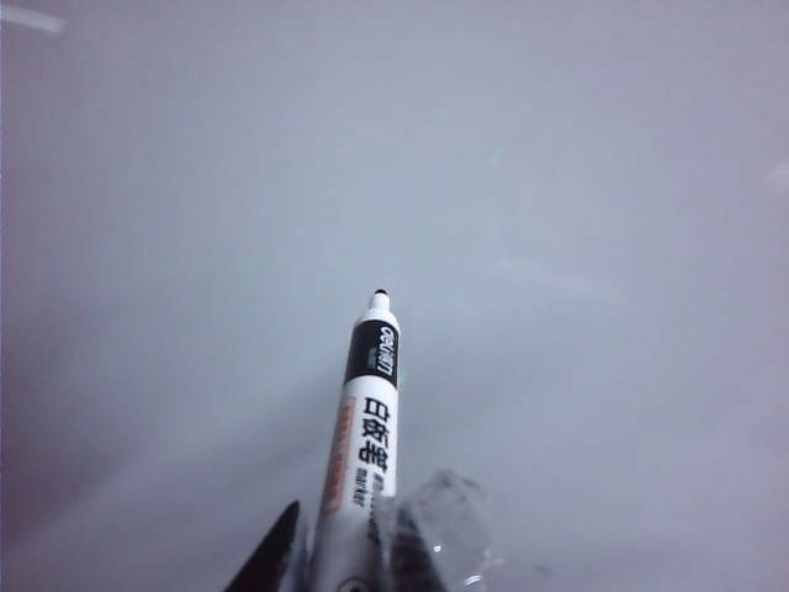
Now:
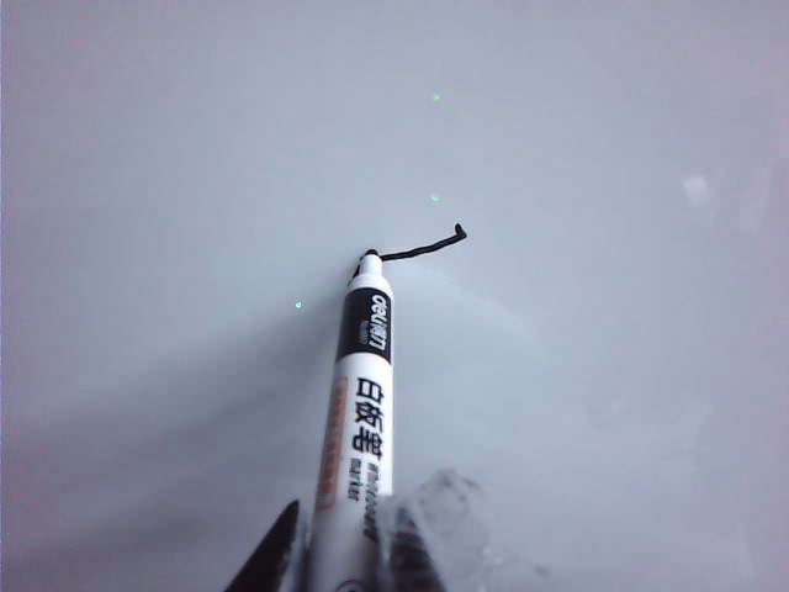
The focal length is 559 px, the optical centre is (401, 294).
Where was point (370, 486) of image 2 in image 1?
moved
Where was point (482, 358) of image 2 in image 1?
[553, 517]
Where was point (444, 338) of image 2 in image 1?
[520, 502]
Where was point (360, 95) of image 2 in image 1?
[429, 323]
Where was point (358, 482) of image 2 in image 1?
moved
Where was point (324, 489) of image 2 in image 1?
on the gripper
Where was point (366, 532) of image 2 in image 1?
on the gripper
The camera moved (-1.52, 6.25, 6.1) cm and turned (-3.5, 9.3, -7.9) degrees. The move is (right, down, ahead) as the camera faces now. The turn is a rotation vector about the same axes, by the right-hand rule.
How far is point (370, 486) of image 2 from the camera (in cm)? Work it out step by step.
In image 1: it moved, so can't triangulate
Depth ≈ 8.8 cm
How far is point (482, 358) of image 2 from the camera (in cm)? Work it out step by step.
In image 1: (553, 517)
Lens distortion: small
Corrected for the turn = (553, 517) rotated by (3.5, -9.3, 7.9) degrees = (429, 485)
Parallax in y = 485 - 358 = 127 px
Pixels from centre = 485 - 294 = 191 px
Depth = (focal length · move down - pixels from centre · move ahead) / parallax = (559 · 6.25 - 191 · 6.1) / 127 = (3493.75 - 1165.1) / 127 = 2328.65 / 127 = 18.3 cm
